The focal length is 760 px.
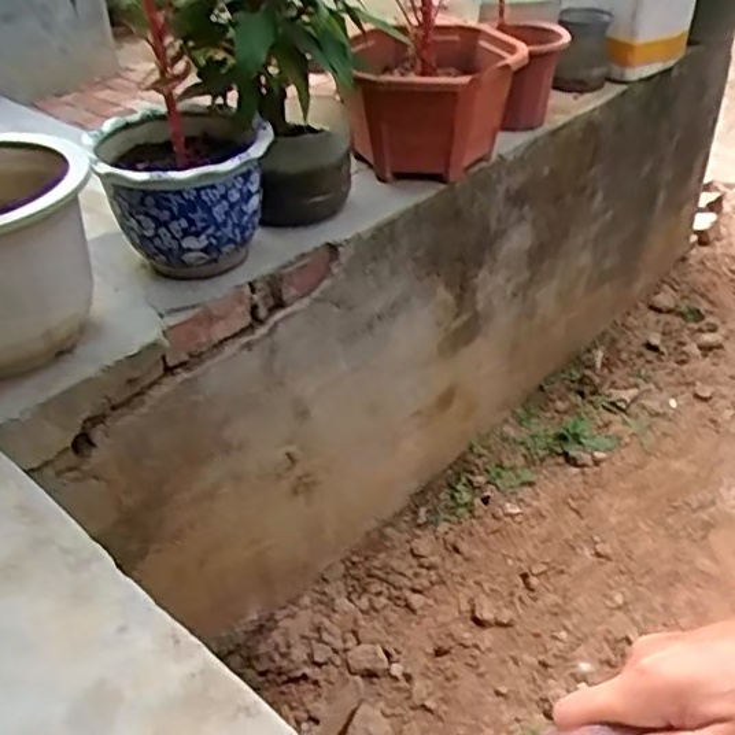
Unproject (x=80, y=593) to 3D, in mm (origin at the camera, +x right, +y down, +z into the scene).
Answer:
(-207, 162, 549)

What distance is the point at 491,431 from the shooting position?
1.56 metres

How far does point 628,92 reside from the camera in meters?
1.47

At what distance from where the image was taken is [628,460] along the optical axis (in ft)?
4.91

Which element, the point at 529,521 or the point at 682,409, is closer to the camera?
the point at 529,521

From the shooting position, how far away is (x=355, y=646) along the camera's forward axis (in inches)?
45.99

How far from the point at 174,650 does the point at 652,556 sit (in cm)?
102.1

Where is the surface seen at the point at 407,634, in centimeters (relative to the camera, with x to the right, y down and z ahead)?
(6.3, 41.8, 119.6)

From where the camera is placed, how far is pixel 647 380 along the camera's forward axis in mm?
1701

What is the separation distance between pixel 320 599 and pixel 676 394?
0.92 metres

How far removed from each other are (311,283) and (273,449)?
24.0 centimetres

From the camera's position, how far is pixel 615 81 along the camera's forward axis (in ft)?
4.67

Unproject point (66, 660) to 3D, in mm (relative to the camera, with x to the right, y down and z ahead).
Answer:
(-201, 195, 509)

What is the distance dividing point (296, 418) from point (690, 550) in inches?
29.30

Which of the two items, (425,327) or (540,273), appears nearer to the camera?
(425,327)

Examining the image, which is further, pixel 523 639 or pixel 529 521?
pixel 529 521

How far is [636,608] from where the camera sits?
1.22 m

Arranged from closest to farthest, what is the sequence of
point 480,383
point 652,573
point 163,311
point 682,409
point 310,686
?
point 163,311
point 310,686
point 652,573
point 480,383
point 682,409

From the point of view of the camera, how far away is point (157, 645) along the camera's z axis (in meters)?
0.51

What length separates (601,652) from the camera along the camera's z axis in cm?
115.7

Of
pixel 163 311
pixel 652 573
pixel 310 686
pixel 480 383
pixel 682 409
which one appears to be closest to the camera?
pixel 163 311

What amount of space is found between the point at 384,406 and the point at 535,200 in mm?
453

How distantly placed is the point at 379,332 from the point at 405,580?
1.450ft
